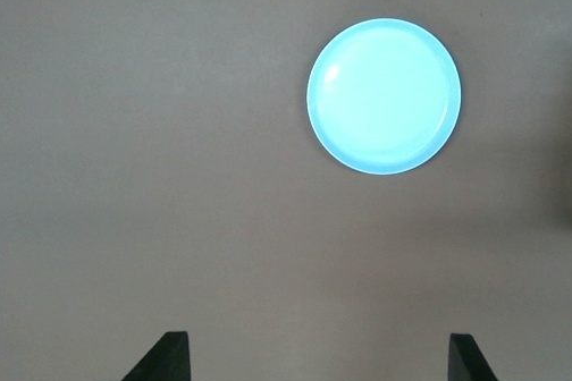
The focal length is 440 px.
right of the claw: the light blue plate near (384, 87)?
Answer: Yes
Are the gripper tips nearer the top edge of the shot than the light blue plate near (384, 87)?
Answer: No
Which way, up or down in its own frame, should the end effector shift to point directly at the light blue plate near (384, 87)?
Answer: Up
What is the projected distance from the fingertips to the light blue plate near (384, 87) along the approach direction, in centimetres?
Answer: 39.1 centimetres
